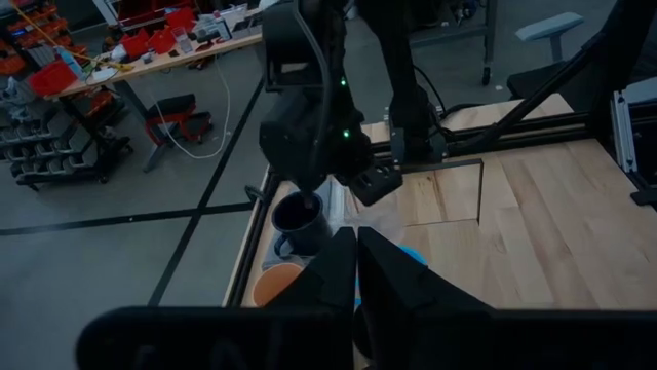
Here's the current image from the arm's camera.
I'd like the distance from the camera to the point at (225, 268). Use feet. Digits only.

6

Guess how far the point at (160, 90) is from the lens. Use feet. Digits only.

13

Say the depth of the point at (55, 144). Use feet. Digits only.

9

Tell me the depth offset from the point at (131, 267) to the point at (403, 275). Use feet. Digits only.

-6

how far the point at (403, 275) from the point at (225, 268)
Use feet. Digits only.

6

